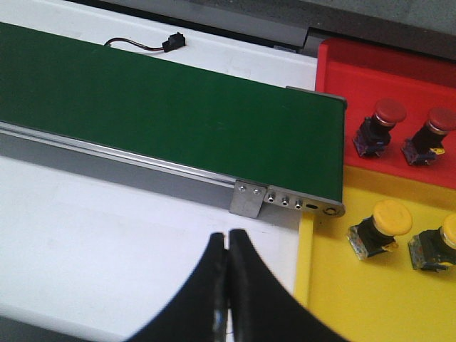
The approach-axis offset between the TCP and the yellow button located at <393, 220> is 198 mm.
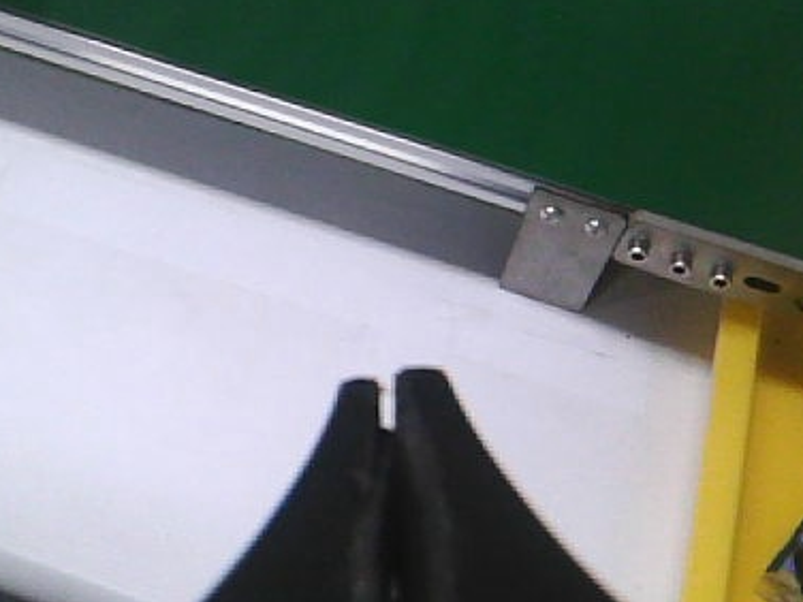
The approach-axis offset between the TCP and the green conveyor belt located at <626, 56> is 283 mm.
